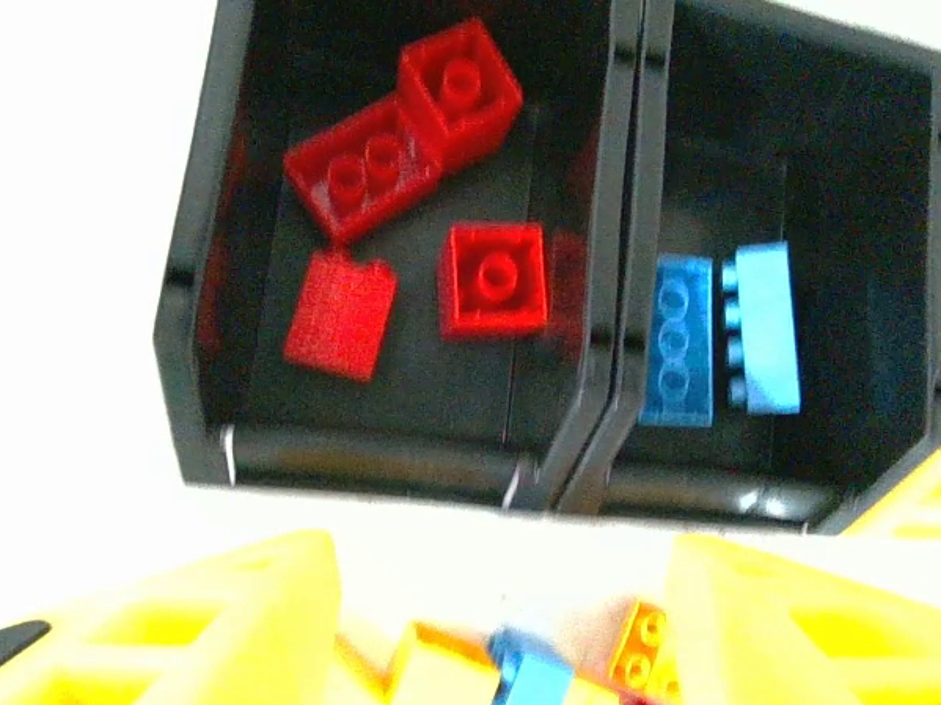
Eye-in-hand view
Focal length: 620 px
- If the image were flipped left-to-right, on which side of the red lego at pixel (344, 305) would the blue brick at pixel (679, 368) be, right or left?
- Left
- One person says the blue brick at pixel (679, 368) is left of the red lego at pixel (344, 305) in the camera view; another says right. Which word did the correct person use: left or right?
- Right
